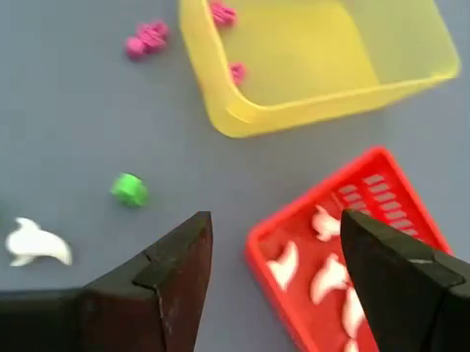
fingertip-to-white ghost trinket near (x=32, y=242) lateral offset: 122 mm left.
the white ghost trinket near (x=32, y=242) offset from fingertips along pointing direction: 49 mm.
